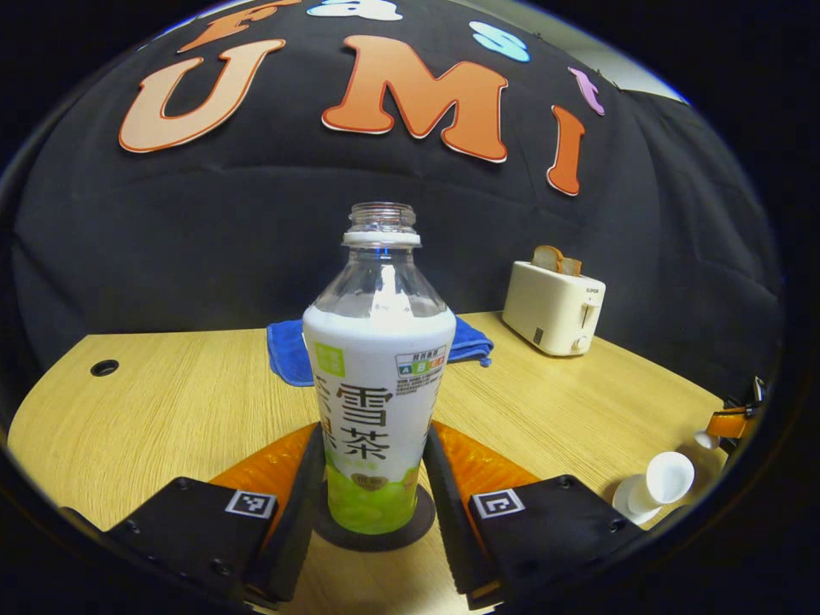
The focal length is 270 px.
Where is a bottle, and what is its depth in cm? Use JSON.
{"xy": [377, 319], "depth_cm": 8.5}
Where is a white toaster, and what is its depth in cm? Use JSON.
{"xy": [553, 300], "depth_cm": 38.3}
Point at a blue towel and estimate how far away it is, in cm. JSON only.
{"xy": [290, 364], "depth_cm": 34.7}
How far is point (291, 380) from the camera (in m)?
0.324
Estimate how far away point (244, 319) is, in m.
0.445
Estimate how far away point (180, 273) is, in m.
0.366
